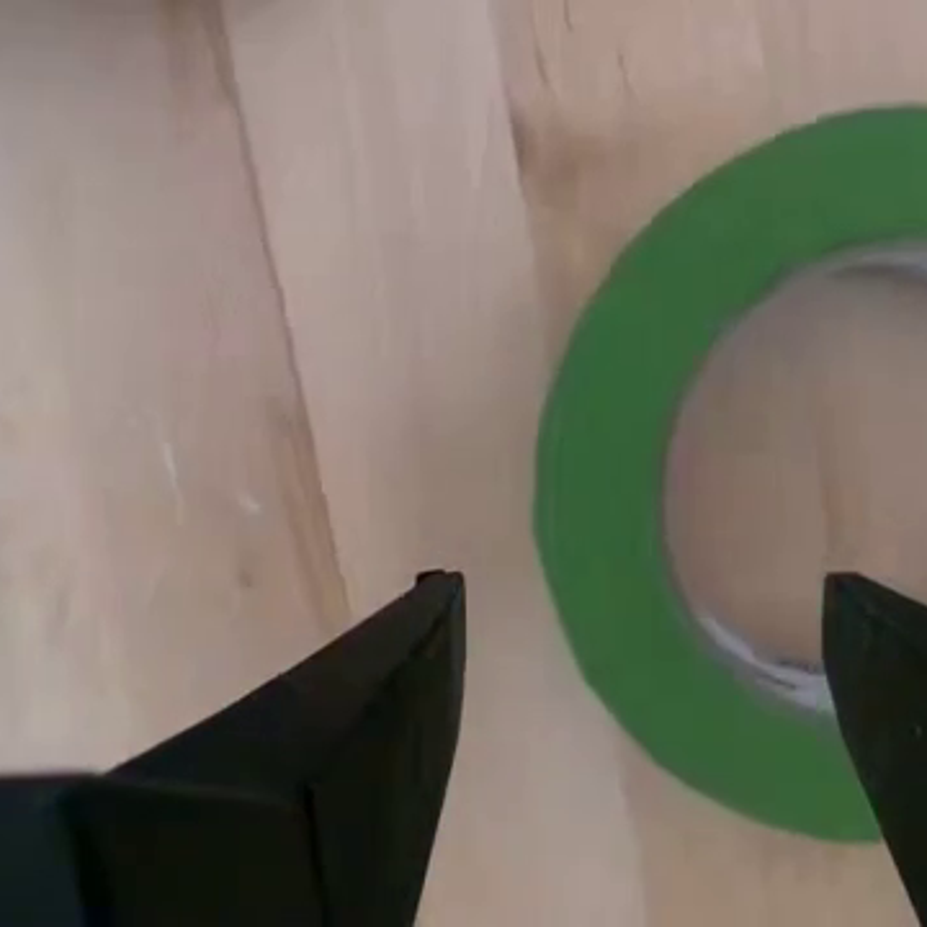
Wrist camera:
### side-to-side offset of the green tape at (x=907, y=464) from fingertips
54 mm to the right, roughly.

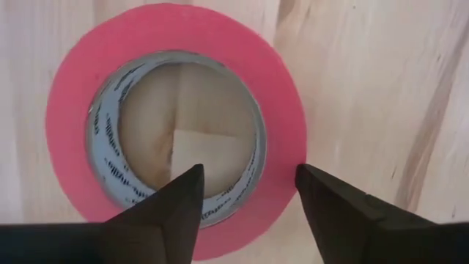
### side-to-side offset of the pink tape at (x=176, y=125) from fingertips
41 mm to the left, roughly.

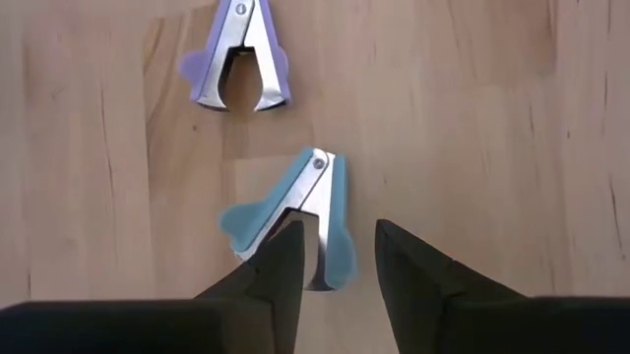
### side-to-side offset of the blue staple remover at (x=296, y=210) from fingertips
17 mm to the left, roughly.

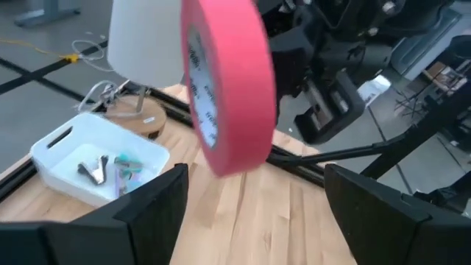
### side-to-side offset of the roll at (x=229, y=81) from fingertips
14 mm to the left, roughly.

